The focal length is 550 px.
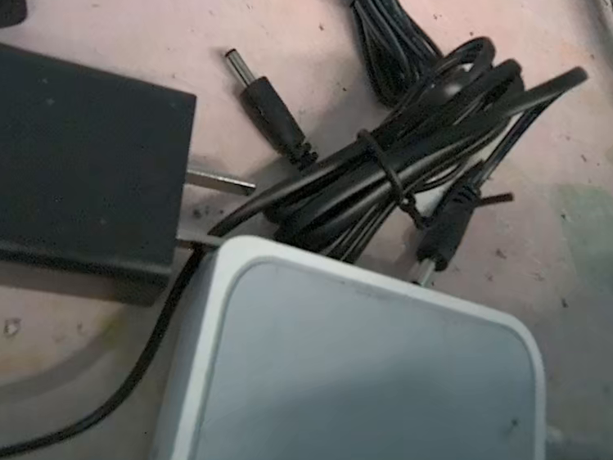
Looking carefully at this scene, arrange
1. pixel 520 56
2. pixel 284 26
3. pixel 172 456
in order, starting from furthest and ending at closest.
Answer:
pixel 520 56 → pixel 284 26 → pixel 172 456

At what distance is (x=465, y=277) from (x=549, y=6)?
0.352 feet

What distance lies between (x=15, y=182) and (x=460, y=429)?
84 millimetres

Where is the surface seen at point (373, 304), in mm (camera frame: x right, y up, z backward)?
(12, -12, -98)

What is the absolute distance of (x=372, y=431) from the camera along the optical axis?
0.093 m

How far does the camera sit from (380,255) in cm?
13.8

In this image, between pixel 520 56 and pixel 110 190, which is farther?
pixel 520 56

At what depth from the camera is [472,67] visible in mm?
125

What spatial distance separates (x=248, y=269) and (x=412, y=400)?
3.6 cm

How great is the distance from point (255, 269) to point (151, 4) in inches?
3.01

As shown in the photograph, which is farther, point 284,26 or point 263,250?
point 284,26

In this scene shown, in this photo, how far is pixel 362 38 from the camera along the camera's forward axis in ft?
0.492

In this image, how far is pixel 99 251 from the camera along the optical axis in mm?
88

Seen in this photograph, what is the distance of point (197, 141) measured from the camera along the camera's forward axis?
0.419 feet

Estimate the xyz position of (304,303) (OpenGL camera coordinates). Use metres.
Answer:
(0.000, -0.011, -0.094)

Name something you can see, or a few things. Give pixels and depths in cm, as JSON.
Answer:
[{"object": "white switch", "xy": [348, 412], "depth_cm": 9.3}]

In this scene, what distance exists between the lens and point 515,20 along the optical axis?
0.598 feet

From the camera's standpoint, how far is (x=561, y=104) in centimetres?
18.0
